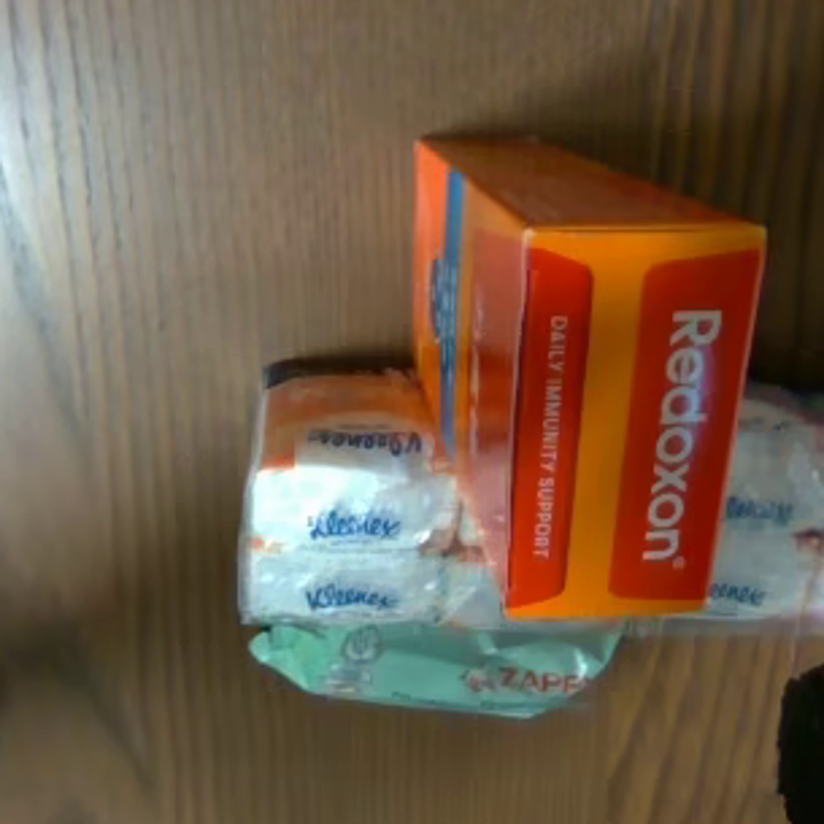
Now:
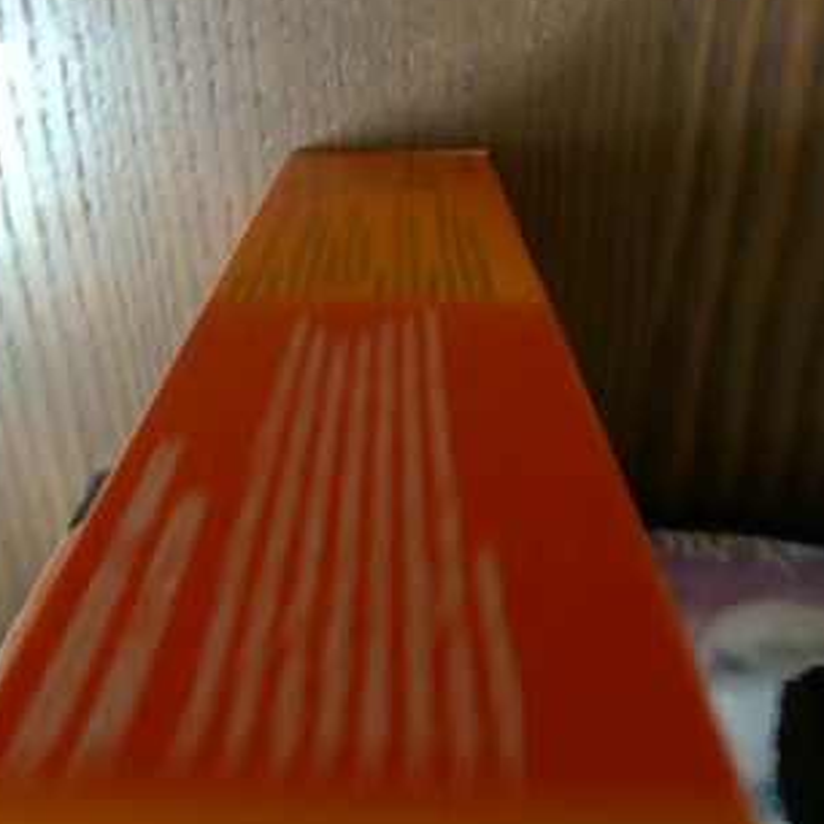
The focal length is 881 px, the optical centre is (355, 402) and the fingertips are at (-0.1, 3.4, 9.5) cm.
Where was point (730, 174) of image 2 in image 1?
[681, 151]
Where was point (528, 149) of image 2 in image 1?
[563, 136]
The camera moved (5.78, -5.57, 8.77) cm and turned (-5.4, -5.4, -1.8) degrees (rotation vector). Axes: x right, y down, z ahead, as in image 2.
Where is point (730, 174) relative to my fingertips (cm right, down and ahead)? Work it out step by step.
Same point in image 1: (681, 151)
Lens distortion: small
Without the rotation = (681, 151) rotated by (5.4, 5.4, 1.8) degrees = (802, 58)
Parallax in y = 58 - 174 = -116 px
Pixels from centre = 58 - 402 = -344 px
Depth = (focal length · move down - pixels from centre · move ahead) / parallax = (881 · (-5.57) - (-344) · 8.77) / (-116) = (-4907.17 - (-3016.88)) / (-116) = -1890.29 / (-116) = 16.3 cm
Right of the camera = (x - centre x) · depth / focal length = (730 - 355) · 16.3 / 881 = 6.9 cm
Down from the camera = (y - centre y) · depth / focal length = (174 - 402) · 16.3 / 881 = -4.2 cm
Offset = (right, down, depth) - fingertips = (6.9, -4.2, 16.3) - (-0.1, 3.4, 9.5) = (7.0, -7.6, 6.8) cm
Between the fingers? no
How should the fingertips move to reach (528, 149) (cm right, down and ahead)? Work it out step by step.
Same point in image 1: (563, 136)
Lens distortion: small
Without the rotation = (563, 136) rotated by (5.4, 5.4, 1.8) degrees = (672, 42)
Parallax in x = 672 - 528 = 144 px
Pixels from centre = 672 - 355 = 317 px
Depth = (focal length · move right - pixels from centre · move ahead) / parallax = (881 · 5.78 - 317 · 8.77) / 144 = (5092.18 - 2780.09) / 144 = 2312.09 / 144 = 16.1 cm
Right of the camera = (x - centre x) · depth / focal length = (528 - 355) · 16.1 / 881 = 3.2 cm
Down from the camera = (y - centre y) · depth / focal length = (149 - 402) · 16.1 / 881 = -4.6 cm
Offset = (right, down, depth) - fingertips = (3.2, -4.6, 16.1) - (-0.1, 3.4, 9.5) = (3.3, -8.0, 6.6) cm
Between the fingers? no
